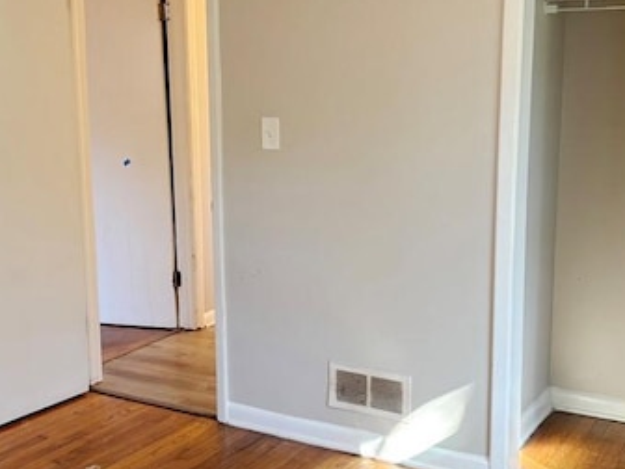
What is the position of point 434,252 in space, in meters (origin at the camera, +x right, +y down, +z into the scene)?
(0.43, 0.06, 2.89)

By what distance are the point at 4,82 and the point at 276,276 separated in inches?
52.4

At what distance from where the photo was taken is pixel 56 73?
139 inches

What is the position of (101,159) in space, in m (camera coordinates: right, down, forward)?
(-1.21, -0.43, 4.76)

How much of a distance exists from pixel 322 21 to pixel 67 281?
5.41ft

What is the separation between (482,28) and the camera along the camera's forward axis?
267 cm

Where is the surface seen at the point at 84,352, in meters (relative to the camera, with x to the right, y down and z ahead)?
(-1.04, 0.54, 3.82)

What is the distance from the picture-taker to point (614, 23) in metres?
3.20

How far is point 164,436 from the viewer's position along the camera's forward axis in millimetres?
3385

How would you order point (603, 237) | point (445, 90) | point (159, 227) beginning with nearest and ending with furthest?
point (445, 90) < point (603, 237) < point (159, 227)

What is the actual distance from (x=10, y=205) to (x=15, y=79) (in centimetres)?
51

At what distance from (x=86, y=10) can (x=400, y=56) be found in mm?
2425

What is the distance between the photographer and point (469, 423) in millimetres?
2940

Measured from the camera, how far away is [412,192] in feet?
9.48

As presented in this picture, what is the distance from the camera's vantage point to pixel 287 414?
10.9ft

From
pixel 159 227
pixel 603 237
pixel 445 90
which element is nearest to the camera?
pixel 445 90

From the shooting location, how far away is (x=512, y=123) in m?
2.67

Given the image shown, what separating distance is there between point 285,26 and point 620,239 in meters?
1.57

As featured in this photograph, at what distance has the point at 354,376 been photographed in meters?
3.14

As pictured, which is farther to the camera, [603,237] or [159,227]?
[159,227]

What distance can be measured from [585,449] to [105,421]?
6.43 ft

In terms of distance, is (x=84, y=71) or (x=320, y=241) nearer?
(x=320, y=241)

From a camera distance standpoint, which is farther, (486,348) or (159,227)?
(159,227)
